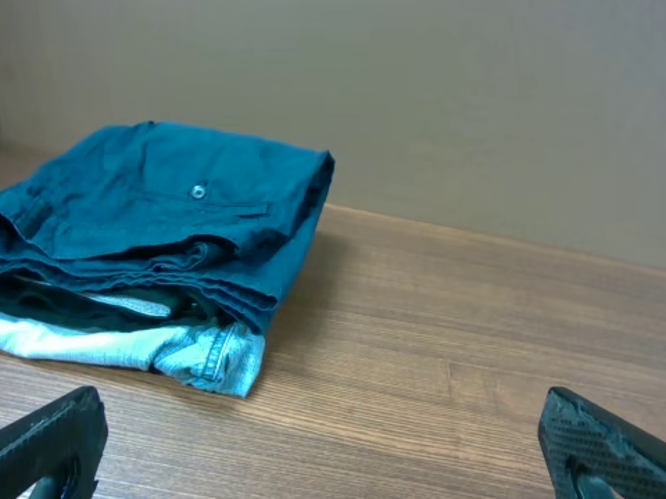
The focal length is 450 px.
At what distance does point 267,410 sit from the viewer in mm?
305

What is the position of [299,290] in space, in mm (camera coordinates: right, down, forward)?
(-33, 39, 435)

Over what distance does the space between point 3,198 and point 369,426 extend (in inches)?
12.23

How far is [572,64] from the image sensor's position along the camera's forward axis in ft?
1.676

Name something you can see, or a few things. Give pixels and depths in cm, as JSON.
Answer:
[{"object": "small button", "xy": [200, 193], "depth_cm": 40.7}]

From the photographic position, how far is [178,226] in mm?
339

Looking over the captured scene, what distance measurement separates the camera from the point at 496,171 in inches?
22.99

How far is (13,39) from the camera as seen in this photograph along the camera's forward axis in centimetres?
59.3

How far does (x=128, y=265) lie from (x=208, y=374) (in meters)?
0.100

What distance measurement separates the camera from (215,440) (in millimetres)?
278

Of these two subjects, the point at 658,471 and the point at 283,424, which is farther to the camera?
the point at 283,424

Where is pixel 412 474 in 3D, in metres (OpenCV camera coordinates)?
(0.050, 0.141, 0.281)

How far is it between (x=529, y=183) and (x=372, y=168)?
0.204 metres

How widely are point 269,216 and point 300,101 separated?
0.258 m

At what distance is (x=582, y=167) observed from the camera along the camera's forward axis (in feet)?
1.856

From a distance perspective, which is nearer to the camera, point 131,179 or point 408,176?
point 131,179

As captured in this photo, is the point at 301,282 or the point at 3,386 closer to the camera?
the point at 3,386

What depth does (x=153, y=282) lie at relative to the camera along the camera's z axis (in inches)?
11.99
